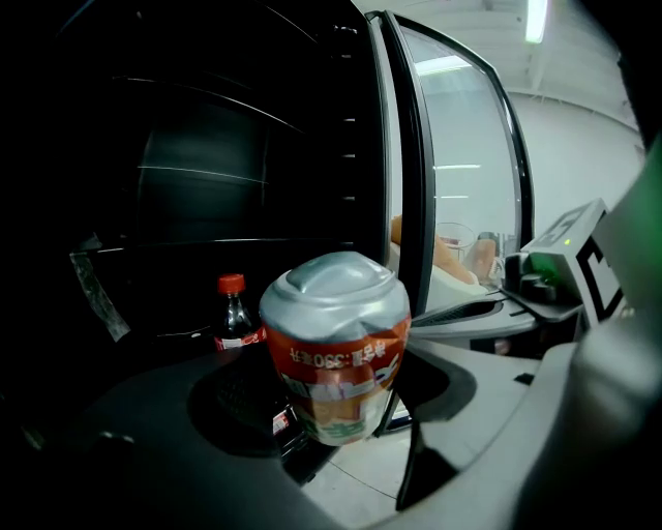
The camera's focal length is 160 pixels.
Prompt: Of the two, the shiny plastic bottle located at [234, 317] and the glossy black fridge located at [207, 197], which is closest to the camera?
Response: shiny plastic bottle

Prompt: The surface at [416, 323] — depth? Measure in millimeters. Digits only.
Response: 121

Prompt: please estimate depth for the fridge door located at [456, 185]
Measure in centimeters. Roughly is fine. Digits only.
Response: 148

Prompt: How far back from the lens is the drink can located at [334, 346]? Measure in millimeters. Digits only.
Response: 57

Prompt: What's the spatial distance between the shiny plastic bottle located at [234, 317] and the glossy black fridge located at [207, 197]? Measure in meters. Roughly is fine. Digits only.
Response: 0.27

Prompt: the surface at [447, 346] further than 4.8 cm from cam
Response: Yes.

